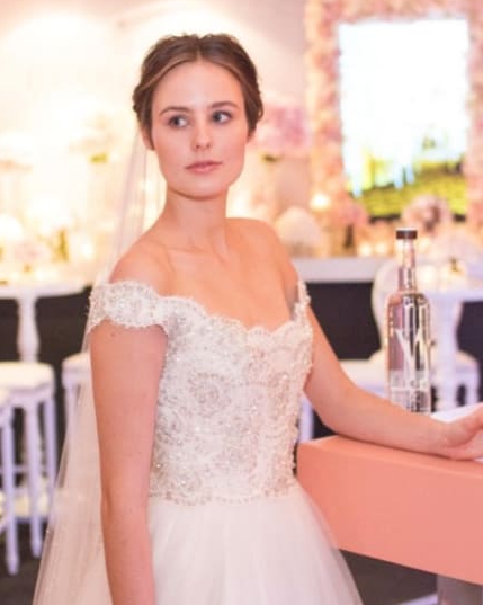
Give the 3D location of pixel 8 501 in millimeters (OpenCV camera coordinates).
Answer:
(-829, 708, 4531)

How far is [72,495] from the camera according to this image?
7.13 ft

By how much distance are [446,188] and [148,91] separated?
3.91 metres

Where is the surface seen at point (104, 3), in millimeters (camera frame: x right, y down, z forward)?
(-633, -1374, 5796)

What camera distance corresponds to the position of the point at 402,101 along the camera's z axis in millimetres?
5578

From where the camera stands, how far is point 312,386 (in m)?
1.98

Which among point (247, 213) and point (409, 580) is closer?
point (409, 580)

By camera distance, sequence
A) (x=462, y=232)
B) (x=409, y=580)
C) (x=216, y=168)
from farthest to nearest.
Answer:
(x=462, y=232)
(x=409, y=580)
(x=216, y=168)

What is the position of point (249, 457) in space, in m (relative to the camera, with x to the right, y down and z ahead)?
(0.01, 0.22, 1.79)

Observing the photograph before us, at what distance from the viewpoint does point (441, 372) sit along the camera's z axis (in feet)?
15.7

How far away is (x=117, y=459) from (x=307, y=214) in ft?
13.3

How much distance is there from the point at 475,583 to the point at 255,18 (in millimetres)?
4415

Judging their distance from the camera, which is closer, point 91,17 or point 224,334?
point 224,334

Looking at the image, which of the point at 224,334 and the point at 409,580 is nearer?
the point at 224,334

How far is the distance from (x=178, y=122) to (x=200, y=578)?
62 cm

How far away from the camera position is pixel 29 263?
18.0ft

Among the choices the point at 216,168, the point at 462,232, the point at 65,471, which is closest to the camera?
the point at 216,168

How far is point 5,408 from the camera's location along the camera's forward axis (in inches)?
175

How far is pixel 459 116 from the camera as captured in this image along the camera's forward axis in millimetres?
5537

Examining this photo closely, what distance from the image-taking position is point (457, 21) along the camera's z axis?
5516 mm

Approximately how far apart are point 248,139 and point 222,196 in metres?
0.10

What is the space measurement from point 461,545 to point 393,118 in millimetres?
4136

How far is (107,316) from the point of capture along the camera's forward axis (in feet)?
5.39
